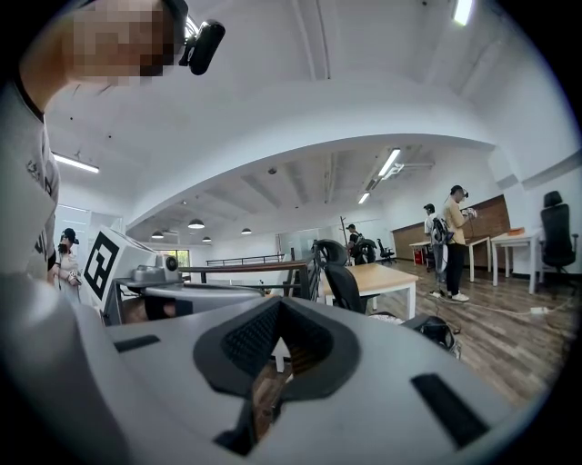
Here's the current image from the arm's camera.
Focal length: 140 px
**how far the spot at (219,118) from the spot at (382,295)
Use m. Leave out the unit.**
4.18

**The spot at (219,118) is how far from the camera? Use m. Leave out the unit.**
1.70

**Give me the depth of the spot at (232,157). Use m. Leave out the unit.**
1.49

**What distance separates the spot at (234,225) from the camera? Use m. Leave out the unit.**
5.90

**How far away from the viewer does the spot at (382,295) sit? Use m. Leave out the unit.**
2.13

